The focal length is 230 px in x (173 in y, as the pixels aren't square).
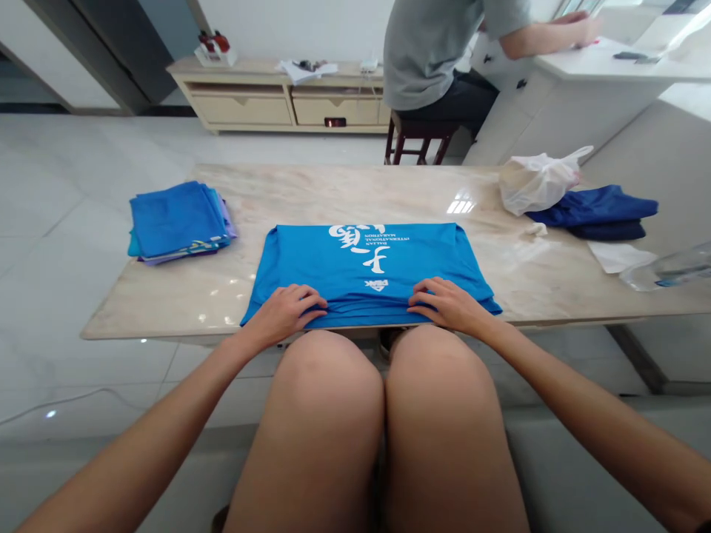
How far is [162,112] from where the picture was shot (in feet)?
6.15

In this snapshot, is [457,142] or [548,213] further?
[457,142]

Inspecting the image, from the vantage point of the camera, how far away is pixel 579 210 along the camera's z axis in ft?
1.84

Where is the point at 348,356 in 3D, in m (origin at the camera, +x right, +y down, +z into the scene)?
(-0.006, 0.123, 0.237)

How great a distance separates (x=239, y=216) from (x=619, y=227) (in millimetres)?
1005

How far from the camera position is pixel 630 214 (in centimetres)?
55.0

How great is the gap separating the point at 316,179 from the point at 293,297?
54.8 cm

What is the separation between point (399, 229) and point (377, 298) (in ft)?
0.85

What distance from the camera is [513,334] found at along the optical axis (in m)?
0.34

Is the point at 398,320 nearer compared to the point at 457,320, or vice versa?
the point at 457,320

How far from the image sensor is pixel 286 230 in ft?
1.91

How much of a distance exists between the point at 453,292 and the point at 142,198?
0.72 metres

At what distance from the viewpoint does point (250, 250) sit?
56.9 centimetres

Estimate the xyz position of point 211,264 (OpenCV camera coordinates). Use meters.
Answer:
(-0.329, -0.005, 0.550)

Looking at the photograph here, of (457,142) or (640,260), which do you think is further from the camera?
(457,142)

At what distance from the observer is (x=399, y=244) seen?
1.829ft

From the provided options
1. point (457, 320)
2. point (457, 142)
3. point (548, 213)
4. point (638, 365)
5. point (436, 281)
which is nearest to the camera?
point (457, 320)

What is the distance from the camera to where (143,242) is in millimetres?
508

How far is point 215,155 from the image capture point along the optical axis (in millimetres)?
1929

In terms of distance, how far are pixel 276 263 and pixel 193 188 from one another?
0.32 m

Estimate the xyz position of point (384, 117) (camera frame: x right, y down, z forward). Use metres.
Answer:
(0.210, -1.399, 1.637)

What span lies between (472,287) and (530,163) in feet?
1.40

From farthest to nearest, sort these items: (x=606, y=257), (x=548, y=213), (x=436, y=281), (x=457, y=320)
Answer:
(x=548, y=213) → (x=606, y=257) → (x=436, y=281) → (x=457, y=320)
